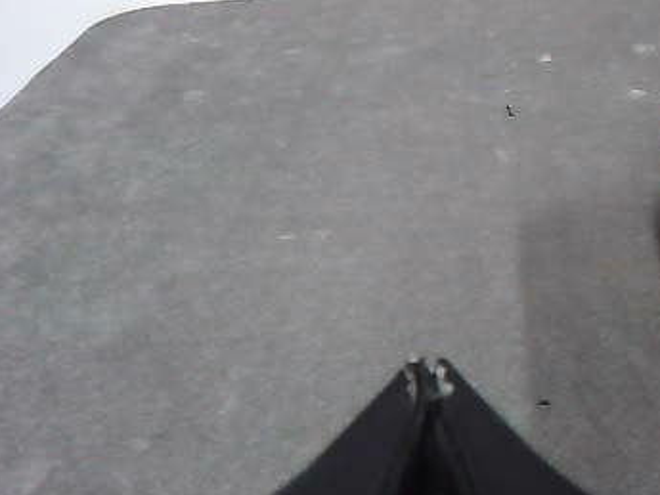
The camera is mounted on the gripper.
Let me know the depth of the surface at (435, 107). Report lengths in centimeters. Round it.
Estimated at 53 centimeters.

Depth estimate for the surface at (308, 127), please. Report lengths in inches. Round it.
21 inches.

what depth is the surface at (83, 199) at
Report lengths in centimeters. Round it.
Its depth is about 49 centimeters.

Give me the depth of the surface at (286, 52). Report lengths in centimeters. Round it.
Estimated at 67 centimeters.

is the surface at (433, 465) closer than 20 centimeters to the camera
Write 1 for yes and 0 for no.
1

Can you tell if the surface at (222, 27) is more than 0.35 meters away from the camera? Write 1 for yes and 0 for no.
1

